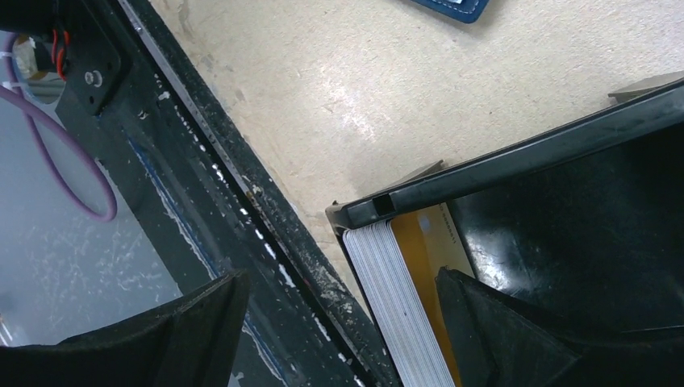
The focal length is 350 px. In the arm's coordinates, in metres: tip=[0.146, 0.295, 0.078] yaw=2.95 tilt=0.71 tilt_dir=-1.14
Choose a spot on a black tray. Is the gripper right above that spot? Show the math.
Black tray: at (517, 153)
Spot straight below the gripper: (358, 270)
Offset right in the image ≈ 0.062 m
Offset up in the image ≈ 0.056 m
Image right, in the arm's axes = (cos(yaw), sin(yaw)) = (cos(2.95), sin(2.95)) = (-0.982, 0.190)
Image up, in the arm's axes = (-sin(yaw), cos(yaw)) = (-0.190, -0.982)
Move = offset right * image right + offset up * image up = 0.062 * (-0.982, 0.190) + 0.056 * (-0.190, -0.982) = (-0.072, -0.043) m
New position = tip + move = (0.146, 0.295) + (-0.072, -0.043) = (0.074, 0.252) m
Distance to move = sqrt((-0.072)^2 + (-0.043)^2) = 0.084 m
Lined up (within 0.02 m)? 0.084 >= 0.02, so no
